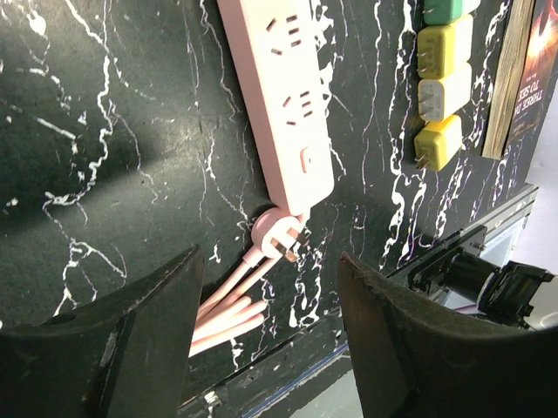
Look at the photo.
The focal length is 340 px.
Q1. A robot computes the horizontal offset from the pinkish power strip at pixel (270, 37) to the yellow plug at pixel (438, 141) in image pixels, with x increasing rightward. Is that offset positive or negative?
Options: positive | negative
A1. positive

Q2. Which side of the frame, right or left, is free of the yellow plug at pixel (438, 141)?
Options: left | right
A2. left

